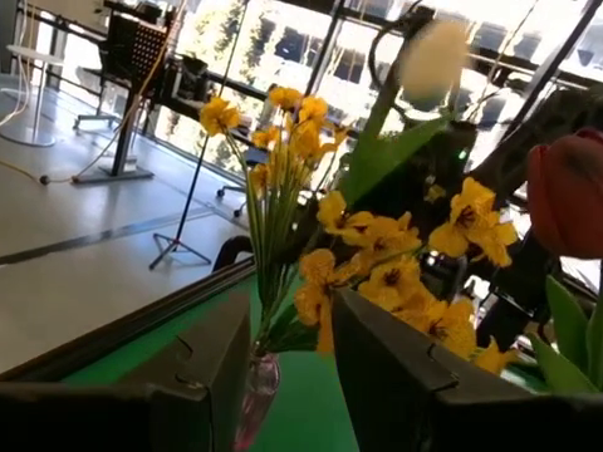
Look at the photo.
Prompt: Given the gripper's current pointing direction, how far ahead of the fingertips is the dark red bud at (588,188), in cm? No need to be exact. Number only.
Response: 4

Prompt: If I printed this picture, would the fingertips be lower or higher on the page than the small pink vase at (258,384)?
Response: higher

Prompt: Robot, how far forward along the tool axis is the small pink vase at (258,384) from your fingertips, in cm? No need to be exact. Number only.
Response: 16

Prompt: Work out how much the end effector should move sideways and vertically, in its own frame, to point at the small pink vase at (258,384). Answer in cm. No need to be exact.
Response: 1 to the left and 17 down

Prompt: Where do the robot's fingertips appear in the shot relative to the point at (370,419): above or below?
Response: above

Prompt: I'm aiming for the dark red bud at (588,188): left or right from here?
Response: right

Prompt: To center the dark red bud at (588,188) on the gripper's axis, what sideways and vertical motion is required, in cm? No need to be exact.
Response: 11 to the right and 2 up

